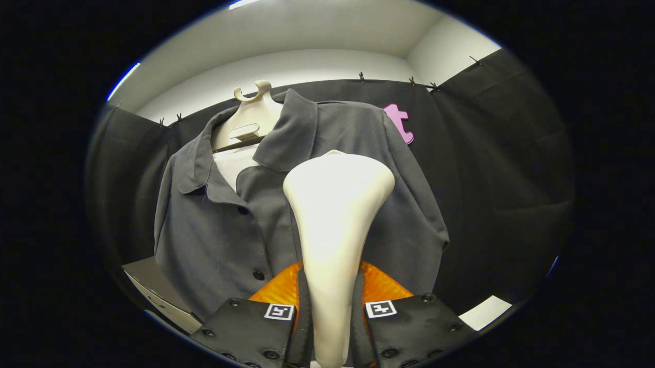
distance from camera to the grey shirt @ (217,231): 17.7 centimeters.
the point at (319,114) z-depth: 21.2 centimeters.
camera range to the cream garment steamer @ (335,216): 11.5 centimeters.
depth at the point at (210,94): 93.6 centimeters.
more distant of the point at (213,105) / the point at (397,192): The point at (213,105).
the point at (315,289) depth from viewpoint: 9.0 centimeters.
